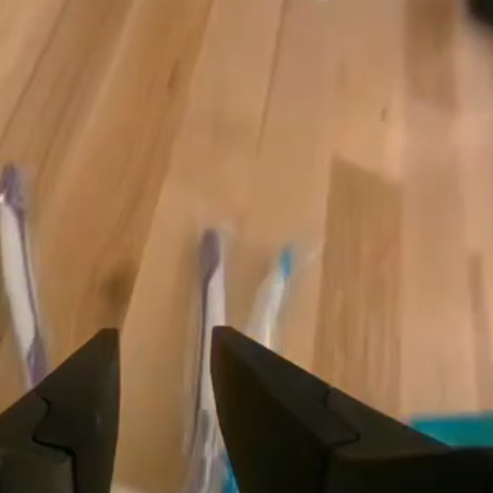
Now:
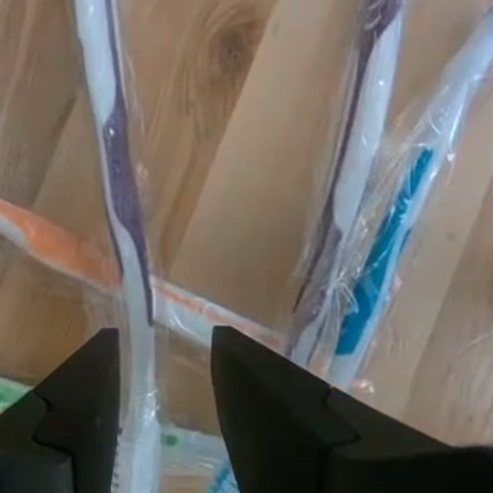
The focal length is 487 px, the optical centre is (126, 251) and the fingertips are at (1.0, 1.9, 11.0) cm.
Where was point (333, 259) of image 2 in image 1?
[206, 440]
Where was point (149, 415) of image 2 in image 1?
out of view
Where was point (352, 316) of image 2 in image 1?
[227, 483]
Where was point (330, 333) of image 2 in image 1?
out of view
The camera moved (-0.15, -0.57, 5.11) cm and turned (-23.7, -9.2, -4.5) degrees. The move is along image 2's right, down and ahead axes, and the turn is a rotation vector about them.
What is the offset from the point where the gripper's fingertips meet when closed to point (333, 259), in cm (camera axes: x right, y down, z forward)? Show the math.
Match in image 1: (206, 440)
Lens distortion: small
Corrected for the turn = (206, 440) rotated by (23.7, 9.2, 4.5) degrees = (274, 241)
Disparity in x = 274 - 333 = -59 px
Pixels from centre = 274 - 126 = 148 px
Depth = (focal length * move right - pixels from centre * move ahead) / disparity = (487 * (-0.15) - 148 * 5.11) / (-59) = (-73.05 - 756.28) / (-59) = -829.33 / (-59) = 14.1 cm
Right of the camera = (x - centre x) * depth / focal length = (333 - 126) * 14.1 / 487 = 6.0 cm
Down from the camera = (y - centre y) * depth / focal length = (259 - 251) * 14.1 / 487 = 0.2 cm
Offset = (right, down, depth) - fingertips = (6.0, 0.2, 14.1) - (1.0, 1.9, 11.0) = (5.0, -1.7, 3.1) cm
Between the fingers? no
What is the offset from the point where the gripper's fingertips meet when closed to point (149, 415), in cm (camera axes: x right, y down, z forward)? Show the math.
Match in image 1: out of view, so can't triangulate
Depth: about 13.8 cm
Right of the camera = (x - centre x) * depth / focal length = (149 - 126) * 13.8 / 487 = 0.7 cm
Down from the camera = (y - centre y) * depth / focal length = (415 - 251) * 13.8 / 487 = 4.6 cm
Offset = (right, down, depth) - fingertips = (0.7, 4.6, 13.8) - (1.0, 1.9, 11.0) = (-0.3, 2.7, 2.8) cm
Between the fingers? no
